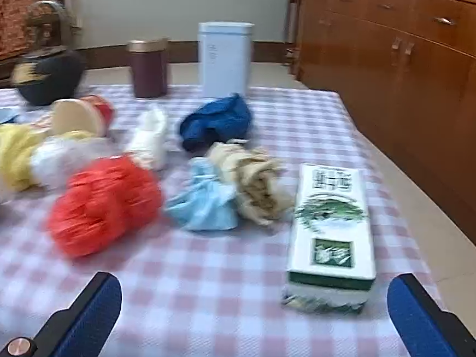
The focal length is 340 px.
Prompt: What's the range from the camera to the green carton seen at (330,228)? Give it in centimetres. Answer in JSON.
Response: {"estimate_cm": 21.7}

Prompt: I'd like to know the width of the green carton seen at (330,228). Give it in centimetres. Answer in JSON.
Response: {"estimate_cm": 5.5}

